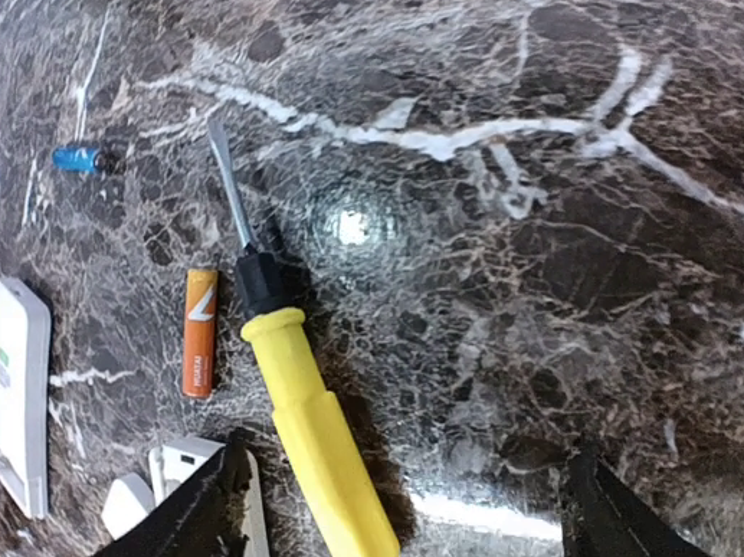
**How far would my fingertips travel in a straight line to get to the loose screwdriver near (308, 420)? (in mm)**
39 mm

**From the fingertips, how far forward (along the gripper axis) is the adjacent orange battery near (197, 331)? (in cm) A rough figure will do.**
6 cm

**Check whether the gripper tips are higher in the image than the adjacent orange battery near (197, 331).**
no

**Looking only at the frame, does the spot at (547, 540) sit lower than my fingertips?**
yes

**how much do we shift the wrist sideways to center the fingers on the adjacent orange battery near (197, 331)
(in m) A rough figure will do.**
left by 0.07 m

